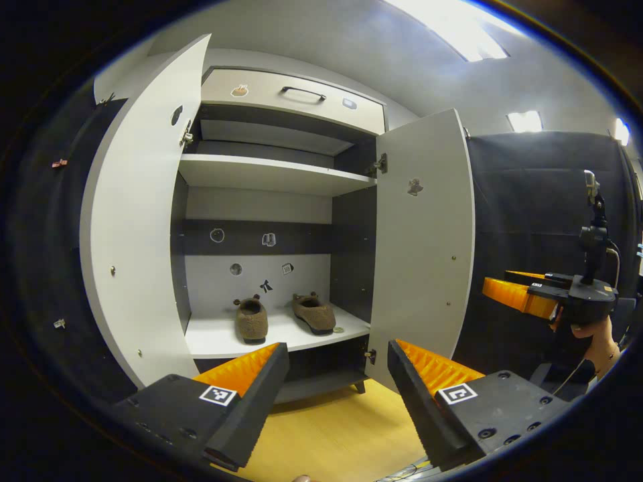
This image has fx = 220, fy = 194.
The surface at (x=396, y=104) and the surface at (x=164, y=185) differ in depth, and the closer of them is the surface at (x=164, y=185).
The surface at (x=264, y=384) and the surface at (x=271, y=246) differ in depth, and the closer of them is the surface at (x=264, y=384).
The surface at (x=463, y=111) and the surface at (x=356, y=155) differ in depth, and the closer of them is the surface at (x=356, y=155).
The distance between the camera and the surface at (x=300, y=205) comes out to 0.739 m.
